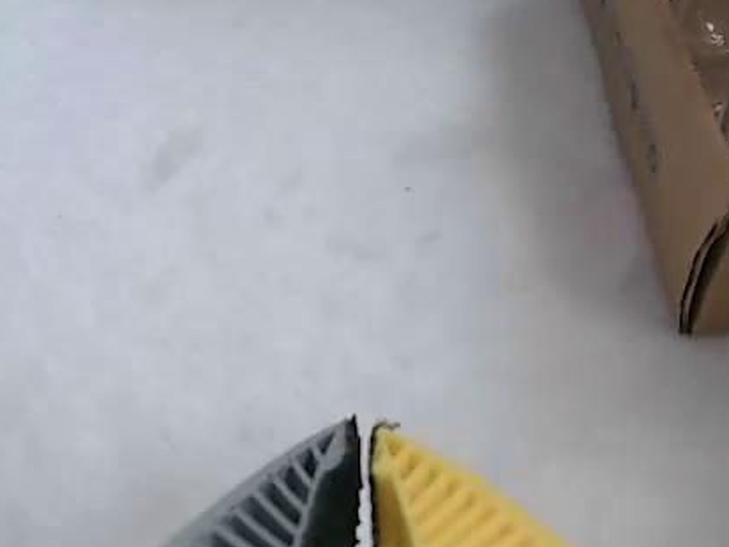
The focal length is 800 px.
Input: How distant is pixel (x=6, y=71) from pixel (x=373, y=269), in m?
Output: 0.167 meters
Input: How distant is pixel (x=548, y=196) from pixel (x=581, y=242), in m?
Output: 0.019 meters
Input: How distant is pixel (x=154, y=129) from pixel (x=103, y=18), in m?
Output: 0.068 meters
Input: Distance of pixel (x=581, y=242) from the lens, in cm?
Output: 21.9 centimeters
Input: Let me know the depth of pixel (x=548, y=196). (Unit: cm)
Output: 23.0 centimeters
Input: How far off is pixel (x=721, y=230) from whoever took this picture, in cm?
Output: 16.7 centimeters
